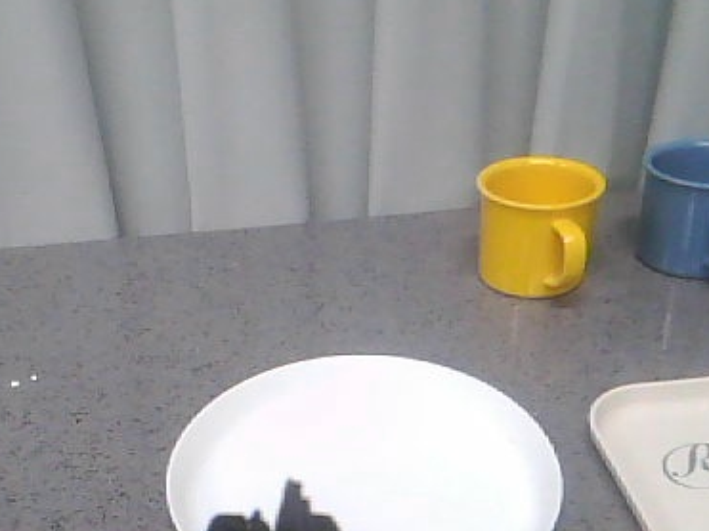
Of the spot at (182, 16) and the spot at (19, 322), the spot at (182, 16) is higher.
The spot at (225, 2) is 16 centimetres above the tabletop.
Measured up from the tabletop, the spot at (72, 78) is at 12 centimetres.
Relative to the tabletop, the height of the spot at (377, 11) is 15 centimetres.
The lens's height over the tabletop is 31 centimetres.
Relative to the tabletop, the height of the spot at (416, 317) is 0 centimetres.
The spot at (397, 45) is 13 centimetres above the tabletop.
